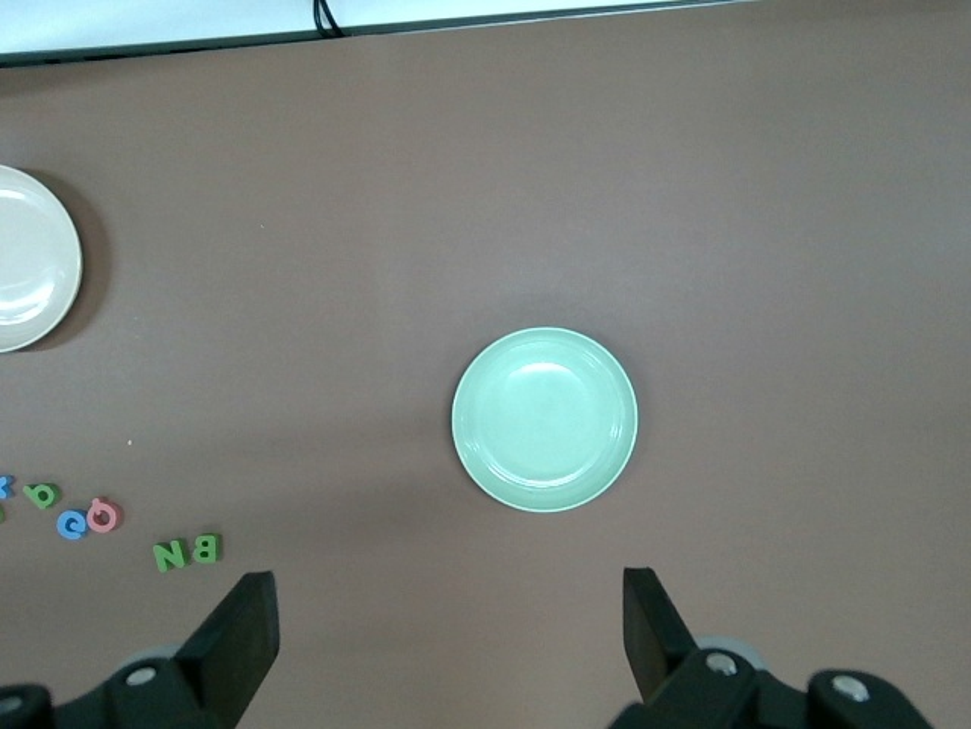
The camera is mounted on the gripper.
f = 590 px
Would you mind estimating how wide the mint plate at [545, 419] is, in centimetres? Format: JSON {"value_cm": 19.9}
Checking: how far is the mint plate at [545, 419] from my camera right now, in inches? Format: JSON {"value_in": 25.4}
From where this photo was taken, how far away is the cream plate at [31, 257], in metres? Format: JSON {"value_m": 0.627}
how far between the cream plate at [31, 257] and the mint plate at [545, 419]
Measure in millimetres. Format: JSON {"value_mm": 583}
